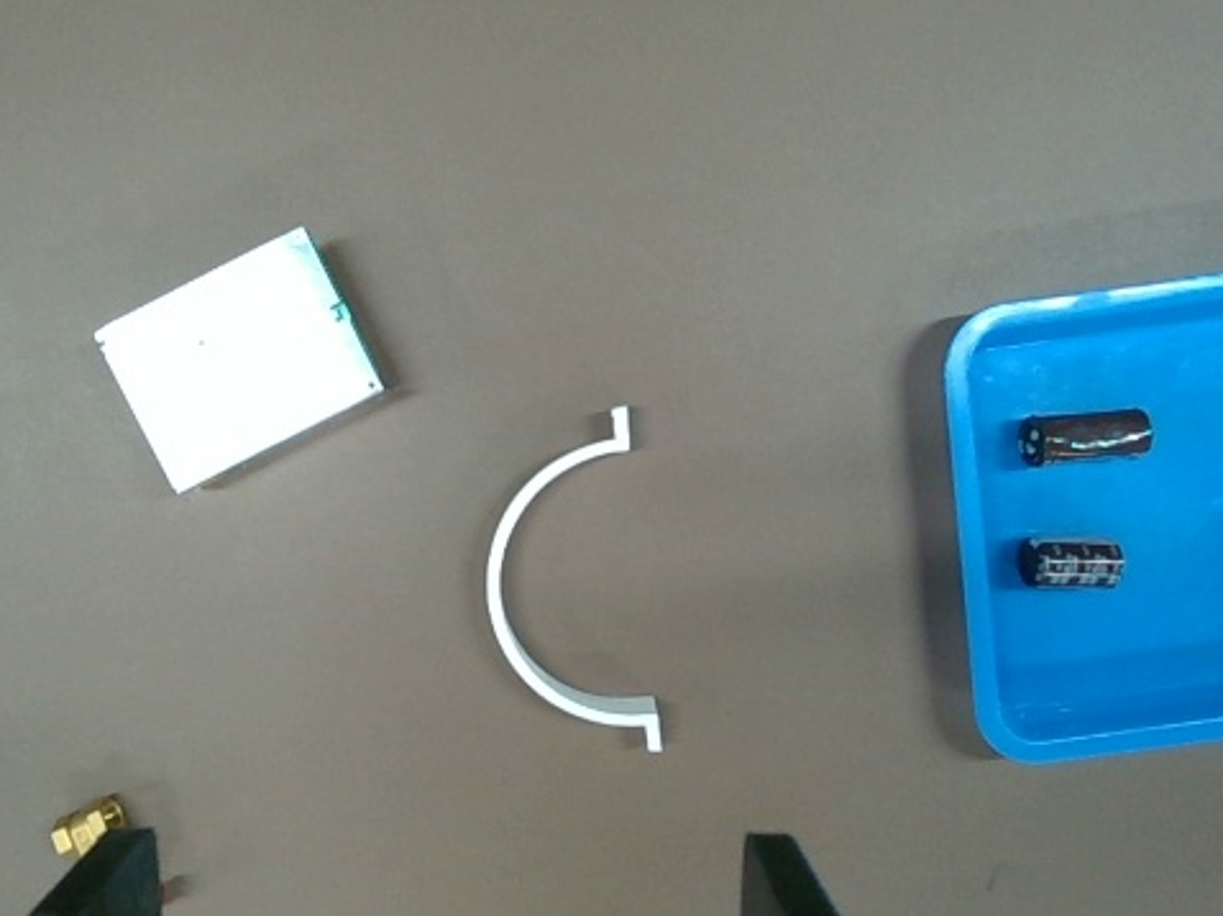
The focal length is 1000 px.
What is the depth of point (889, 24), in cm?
55.6
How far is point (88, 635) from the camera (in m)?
0.59
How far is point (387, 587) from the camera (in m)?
0.59
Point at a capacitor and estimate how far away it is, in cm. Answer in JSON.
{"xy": [1093, 436], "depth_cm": 55.2}
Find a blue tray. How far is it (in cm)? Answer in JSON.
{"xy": [1201, 648], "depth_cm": 58.9}
